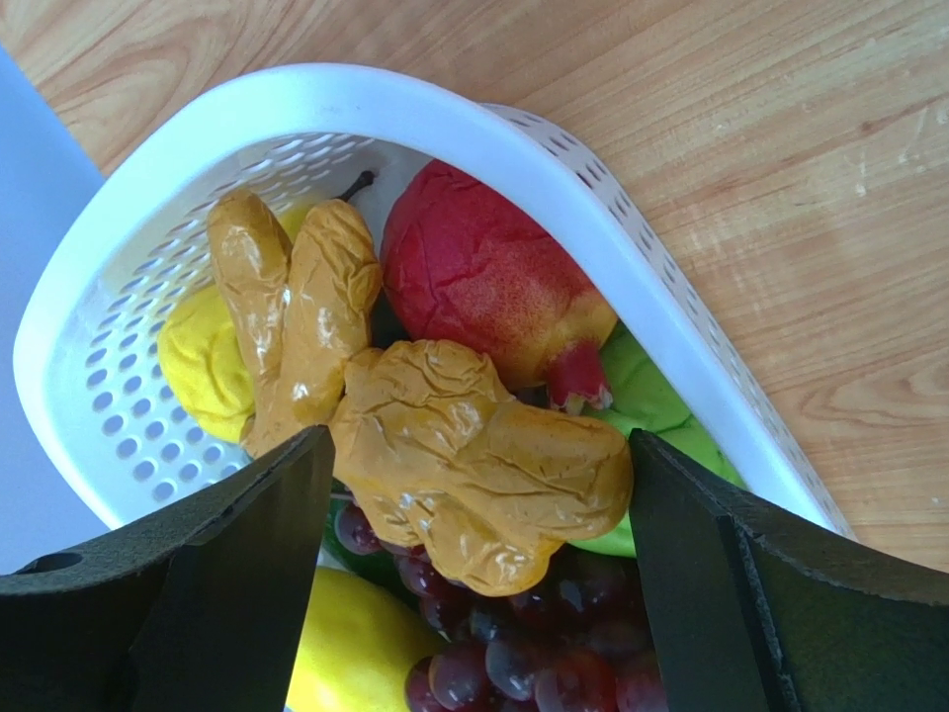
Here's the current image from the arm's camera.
How far laterally do the gripper fingers have to travel to be aligned with the lemon near (354, 646) in cm? Answer: Left 4.8 cm.
How far is the white slatted basket near (288, 104) from the end effector fingertips in cm? Answer: About 8.2 cm.
How far is it, along the gripper's heading, from the fingertips to the red fruit near (479, 267) in cm? Answer: About 3.2 cm.
How far is the green fruit near (650, 400) displaced sideways from the gripper fingers in cm? Answer: Right 4.4 cm.
How far to go forward till I'm level with the green fruit near (650, 400) in cm? Answer: About 1.7 cm.
